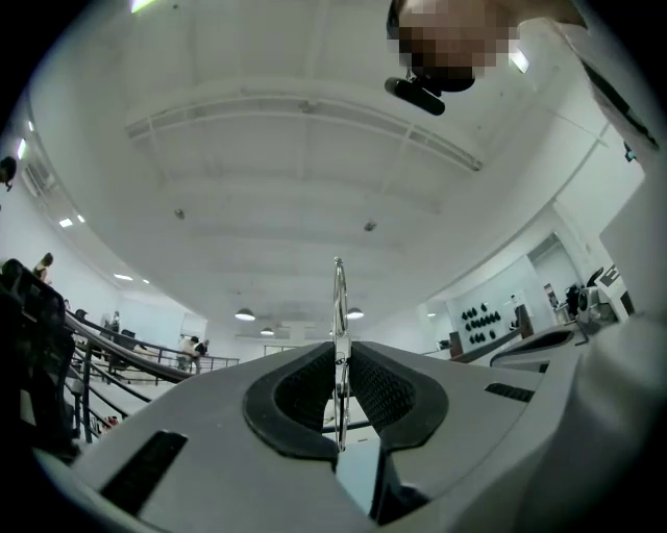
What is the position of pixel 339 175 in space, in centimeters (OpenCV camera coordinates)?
(2.6, -138.6, 223.5)

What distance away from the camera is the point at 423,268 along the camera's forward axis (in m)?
3.240

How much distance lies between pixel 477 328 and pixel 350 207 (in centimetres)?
445.1

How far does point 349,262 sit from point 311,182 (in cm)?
233.9

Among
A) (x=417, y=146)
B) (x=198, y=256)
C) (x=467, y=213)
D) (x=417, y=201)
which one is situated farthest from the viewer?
(x=198, y=256)

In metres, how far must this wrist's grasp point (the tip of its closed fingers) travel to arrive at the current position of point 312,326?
6.150

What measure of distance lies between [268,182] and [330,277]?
9.733 feet

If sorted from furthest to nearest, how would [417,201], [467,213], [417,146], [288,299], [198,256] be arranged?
[288,299], [198,256], [417,201], [467,213], [417,146]

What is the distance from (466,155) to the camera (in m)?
1.639

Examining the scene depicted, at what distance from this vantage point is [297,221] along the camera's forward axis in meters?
2.916

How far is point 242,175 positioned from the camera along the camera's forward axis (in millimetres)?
2049

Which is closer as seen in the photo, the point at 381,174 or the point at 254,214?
the point at 381,174

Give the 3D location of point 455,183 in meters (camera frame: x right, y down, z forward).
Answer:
(2.135, -1.476, 2.268)

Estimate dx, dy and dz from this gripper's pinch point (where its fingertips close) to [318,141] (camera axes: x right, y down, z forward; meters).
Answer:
(-0.263, -1.712, 1.665)

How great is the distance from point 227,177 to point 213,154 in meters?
0.429

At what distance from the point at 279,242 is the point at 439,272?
3.344 m

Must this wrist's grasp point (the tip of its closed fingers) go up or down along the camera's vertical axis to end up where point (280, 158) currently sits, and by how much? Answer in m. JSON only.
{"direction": "up", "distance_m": 1.583}

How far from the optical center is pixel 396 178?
228.3 cm

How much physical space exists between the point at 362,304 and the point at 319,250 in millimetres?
3440

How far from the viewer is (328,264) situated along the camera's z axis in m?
4.097

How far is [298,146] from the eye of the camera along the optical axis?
1.805 meters

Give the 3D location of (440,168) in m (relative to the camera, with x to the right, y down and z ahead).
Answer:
(1.667, -1.582, 2.057)

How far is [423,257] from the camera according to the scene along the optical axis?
10.551 ft

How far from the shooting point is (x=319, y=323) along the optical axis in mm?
6297

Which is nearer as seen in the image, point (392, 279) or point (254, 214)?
point (254, 214)

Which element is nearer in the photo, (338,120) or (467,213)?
(338,120)

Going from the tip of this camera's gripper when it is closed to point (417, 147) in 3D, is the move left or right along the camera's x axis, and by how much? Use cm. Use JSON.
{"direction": "right", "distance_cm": 114.0}
